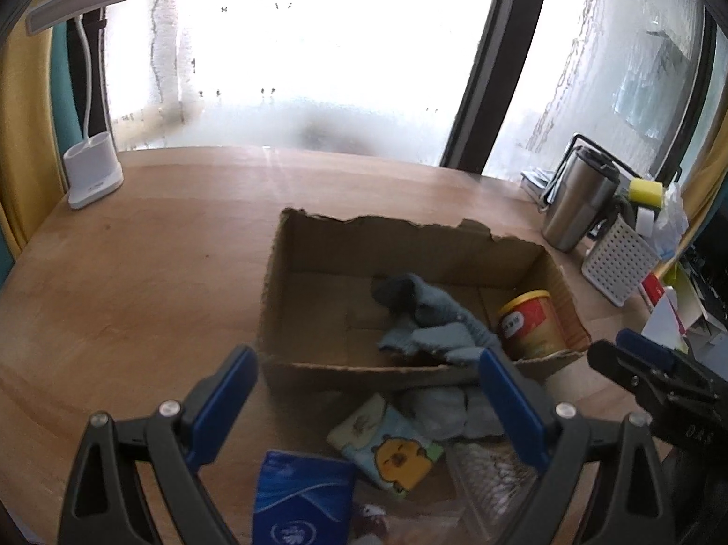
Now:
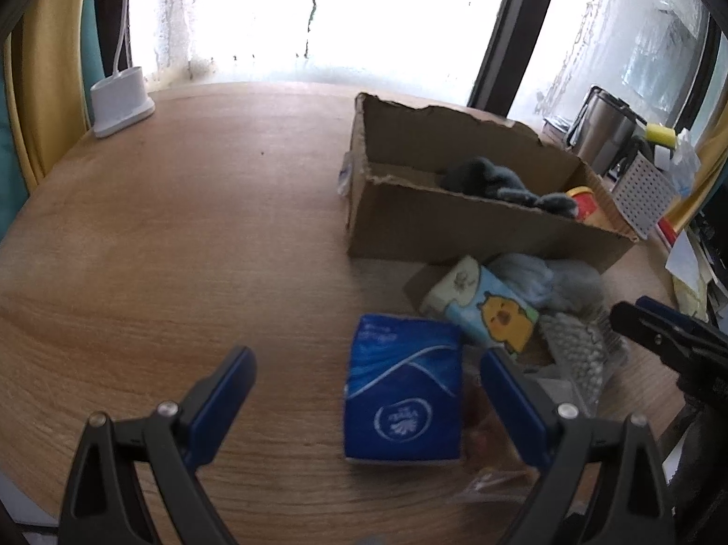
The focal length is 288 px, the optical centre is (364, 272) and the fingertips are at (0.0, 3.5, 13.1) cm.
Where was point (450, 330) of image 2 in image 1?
[343, 469]
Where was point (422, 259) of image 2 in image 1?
[337, 389]
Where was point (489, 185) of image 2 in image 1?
[417, 308]
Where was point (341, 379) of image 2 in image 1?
[253, 494]
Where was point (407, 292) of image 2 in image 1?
[318, 422]
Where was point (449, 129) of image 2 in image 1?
[383, 238]
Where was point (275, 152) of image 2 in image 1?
[220, 255]
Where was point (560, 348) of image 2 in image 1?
[466, 477]
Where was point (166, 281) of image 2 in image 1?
[124, 394]
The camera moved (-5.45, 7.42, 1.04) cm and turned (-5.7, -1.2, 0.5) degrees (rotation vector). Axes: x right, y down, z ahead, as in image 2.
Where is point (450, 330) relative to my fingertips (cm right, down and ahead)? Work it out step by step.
In image 1: (343, 469)
Lens distortion: too large to triangulate
Depth ≈ 14.4 cm
Right of the camera ≈ 4.5 cm
Down from the camera ≈ 3.1 cm
From the fingertips = (right, down, depth) - fingertips = (4.5, 3.1, 14.4) - (0.0, 3.5, 13.1) = (4.5, -0.4, 1.3) cm
Between the fingers? maybe
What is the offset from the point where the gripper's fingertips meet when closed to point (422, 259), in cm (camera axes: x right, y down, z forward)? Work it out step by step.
In image 1: (337, 389)
Lens distortion: too large to triangulate
Depth ≈ 19.0 cm
Right of the camera = (x - centre x) * depth / focal length = (422 - 364) * 19.0 / 288 = 3.8 cm
Down from the camera = (y - centre y) * depth / focal length = (259 - 272) * 19.0 / 288 = -0.9 cm
From the fingertips = (right, down, depth) - fingertips = (3.8, -0.9, 19.0) - (0.0, 3.5, 13.1) = (3.8, -4.4, 5.9) cm
Between the fingers? no
